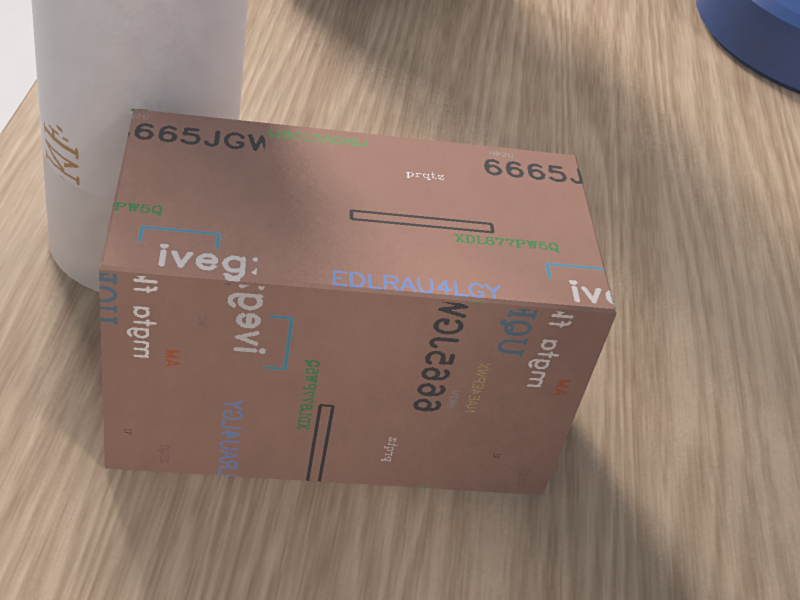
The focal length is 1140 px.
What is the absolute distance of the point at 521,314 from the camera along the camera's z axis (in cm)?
28.1

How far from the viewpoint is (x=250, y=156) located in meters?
0.303

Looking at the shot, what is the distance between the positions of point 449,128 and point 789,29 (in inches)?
6.68

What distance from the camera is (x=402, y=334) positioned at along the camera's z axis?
28.4 cm

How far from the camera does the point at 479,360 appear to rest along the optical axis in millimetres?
292

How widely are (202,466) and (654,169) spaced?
0.783 ft

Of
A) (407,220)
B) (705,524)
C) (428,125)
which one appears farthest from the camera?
(428,125)

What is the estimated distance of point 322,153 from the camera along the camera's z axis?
30.9 cm

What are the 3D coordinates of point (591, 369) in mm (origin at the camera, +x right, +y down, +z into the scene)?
(50, 18, 296)

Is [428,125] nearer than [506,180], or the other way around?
[506,180]

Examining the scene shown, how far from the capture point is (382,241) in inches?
11.29

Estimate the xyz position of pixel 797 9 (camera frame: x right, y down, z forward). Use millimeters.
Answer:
(178, -130, 512)

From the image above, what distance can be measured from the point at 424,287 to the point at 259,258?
4.0 cm

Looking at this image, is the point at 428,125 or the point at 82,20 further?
the point at 428,125

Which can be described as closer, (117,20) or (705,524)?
(117,20)

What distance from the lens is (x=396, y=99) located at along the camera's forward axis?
472 mm

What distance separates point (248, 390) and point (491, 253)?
0.237 ft

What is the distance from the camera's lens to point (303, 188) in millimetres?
297

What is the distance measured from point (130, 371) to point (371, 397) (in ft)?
0.204

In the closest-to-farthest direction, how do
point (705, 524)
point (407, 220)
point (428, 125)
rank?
1. point (407, 220)
2. point (705, 524)
3. point (428, 125)

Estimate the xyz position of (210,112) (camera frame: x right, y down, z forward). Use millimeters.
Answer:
(-55, -54, 329)

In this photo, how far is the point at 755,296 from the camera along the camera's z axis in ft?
1.366

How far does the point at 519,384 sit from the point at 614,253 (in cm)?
13.7
